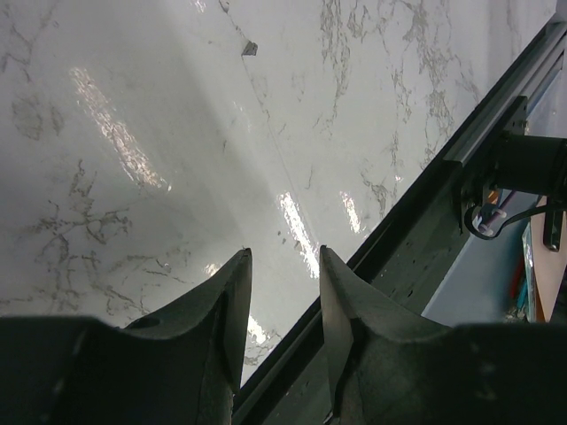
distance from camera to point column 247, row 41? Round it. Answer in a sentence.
The picture puts point column 247, row 41 at a depth of 6 inches.
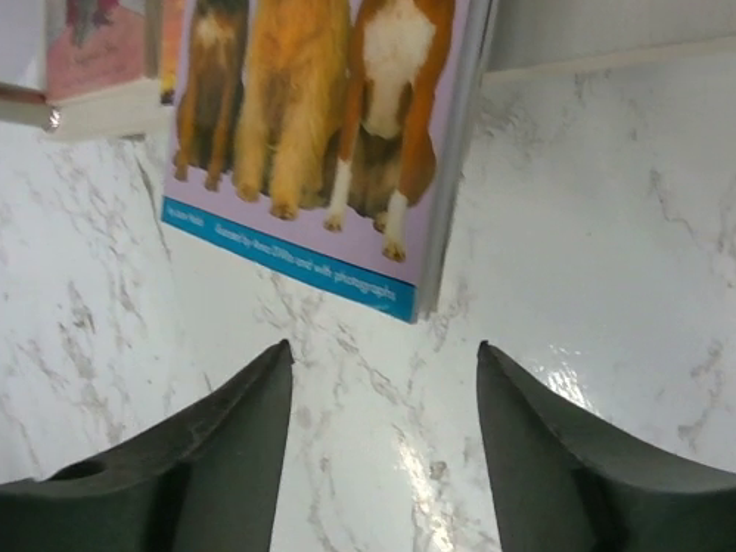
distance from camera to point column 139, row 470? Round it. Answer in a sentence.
The picture puts point column 139, row 470 at a depth of 3 inches.
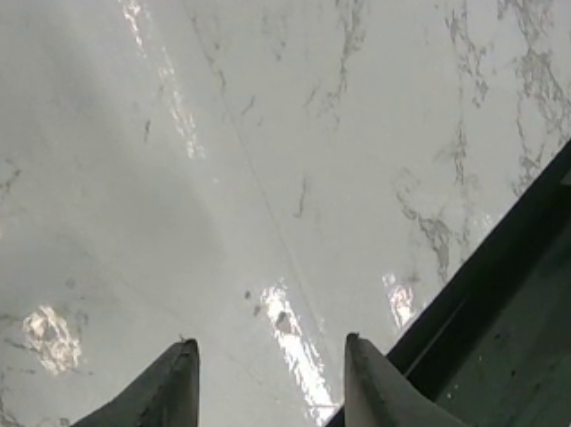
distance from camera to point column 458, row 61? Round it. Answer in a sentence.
The picture puts point column 458, row 61 at a depth of 11 inches.
